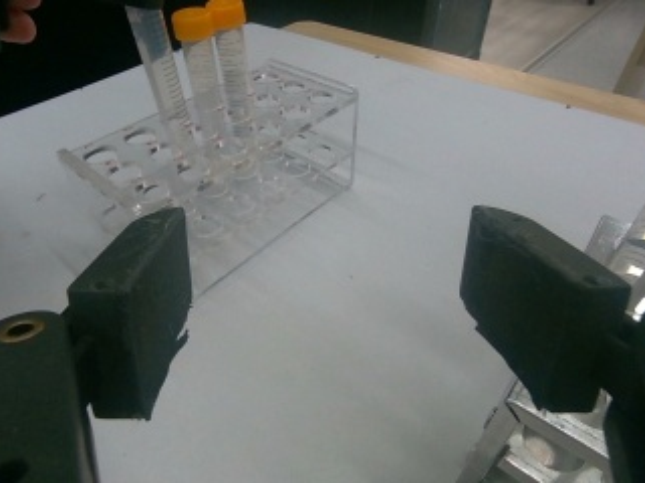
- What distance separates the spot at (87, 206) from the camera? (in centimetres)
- 29.9 centimetres.
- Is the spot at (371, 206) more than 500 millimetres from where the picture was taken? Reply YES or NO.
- NO.
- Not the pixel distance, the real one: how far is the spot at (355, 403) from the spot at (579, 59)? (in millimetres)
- 2579 millimetres.
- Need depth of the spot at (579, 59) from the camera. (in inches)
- 87.9 inches.
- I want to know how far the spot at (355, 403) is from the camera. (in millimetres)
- 199 millimetres.
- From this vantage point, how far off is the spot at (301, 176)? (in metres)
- 0.274 metres.
